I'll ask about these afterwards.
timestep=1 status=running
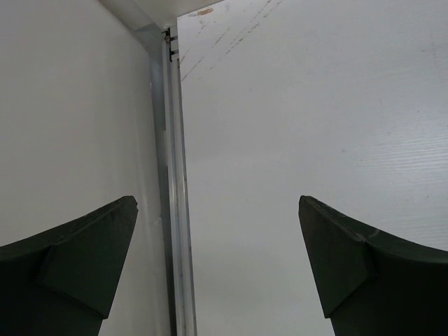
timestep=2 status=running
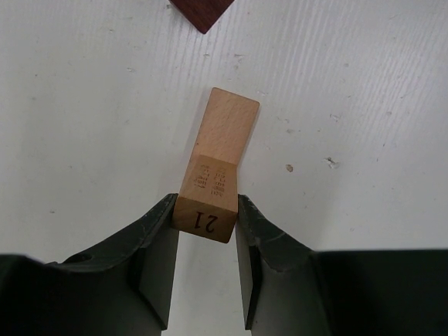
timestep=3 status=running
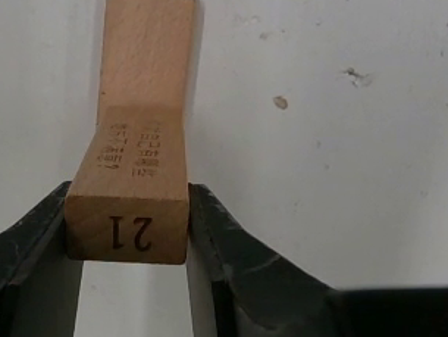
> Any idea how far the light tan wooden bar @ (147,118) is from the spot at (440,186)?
Approximately 4.4 inches.
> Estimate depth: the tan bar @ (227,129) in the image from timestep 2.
Approximately 7.2 inches.
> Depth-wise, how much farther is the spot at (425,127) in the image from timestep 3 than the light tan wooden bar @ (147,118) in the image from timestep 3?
Approximately 1.2 inches.
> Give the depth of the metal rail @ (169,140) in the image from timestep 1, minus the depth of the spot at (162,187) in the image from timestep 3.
15.7 inches.
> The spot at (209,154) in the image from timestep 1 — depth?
Approximately 17.8 inches.
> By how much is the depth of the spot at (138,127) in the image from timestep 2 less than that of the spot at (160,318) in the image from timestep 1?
11.2 inches.
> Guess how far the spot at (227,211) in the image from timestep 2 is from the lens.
Approximately 4.6 inches.
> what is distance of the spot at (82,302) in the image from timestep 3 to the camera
Approximately 9.4 inches.
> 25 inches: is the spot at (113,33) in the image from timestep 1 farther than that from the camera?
No.
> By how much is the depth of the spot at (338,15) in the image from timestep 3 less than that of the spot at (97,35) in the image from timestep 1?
9.4 inches.
